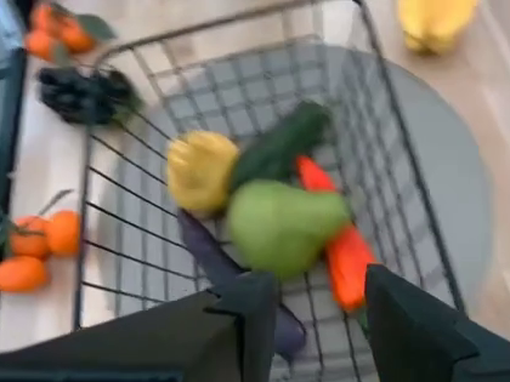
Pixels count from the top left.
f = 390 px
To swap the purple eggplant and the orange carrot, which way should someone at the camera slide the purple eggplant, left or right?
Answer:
right
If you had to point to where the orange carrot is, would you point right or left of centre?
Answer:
right
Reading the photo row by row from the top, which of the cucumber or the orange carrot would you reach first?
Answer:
the cucumber
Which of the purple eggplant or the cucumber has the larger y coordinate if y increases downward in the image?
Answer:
the purple eggplant
